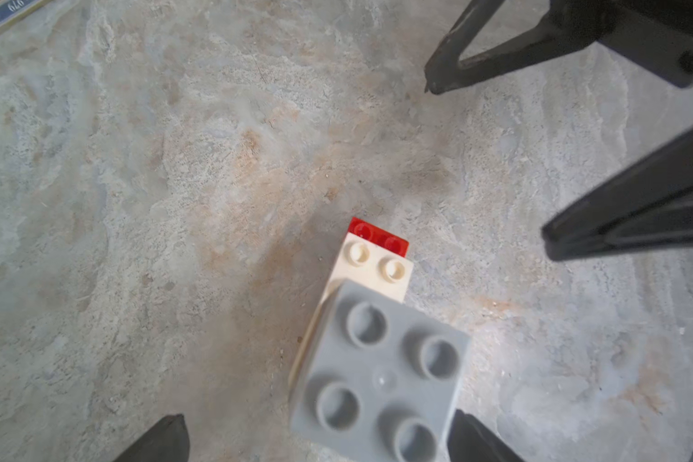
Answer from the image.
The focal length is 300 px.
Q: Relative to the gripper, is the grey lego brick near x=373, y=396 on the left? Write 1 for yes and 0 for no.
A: 0
